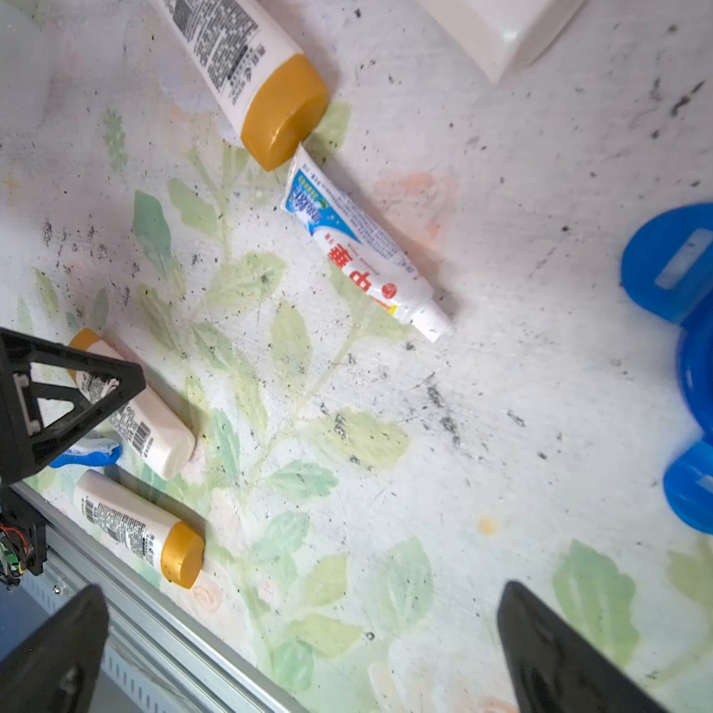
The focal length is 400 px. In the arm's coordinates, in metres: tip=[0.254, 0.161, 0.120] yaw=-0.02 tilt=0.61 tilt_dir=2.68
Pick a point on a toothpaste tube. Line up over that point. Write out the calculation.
Toothpaste tube: at (363, 247)
Spot straight below the gripper: (430, 440)
Offset right in the picture ~ -0.032 m
Offset up in the picture ~ 0.082 m
Picture right, in the arm's axes = (cos(yaw), sin(yaw)) = (cos(-0.02), sin(-0.02)) = (1.000, -0.020)
Picture up, in the arm's axes = (-sin(yaw), cos(yaw)) = (0.020, 1.000)
Move = offset right * picture right + offset up * picture up = -0.032 * (1.000, -0.020) + 0.082 * (0.020, 1.000) = (-0.030, 0.083) m
New position = tip + move = (0.254, 0.161) + (-0.030, 0.083) = (0.224, 0.244) m
Distance to move = sqrt((-0.030)**2 + 0.083**2) = 0.088 m
Lined up to begin with (within 0.02 m)? 0.088 >= 0.02, so no
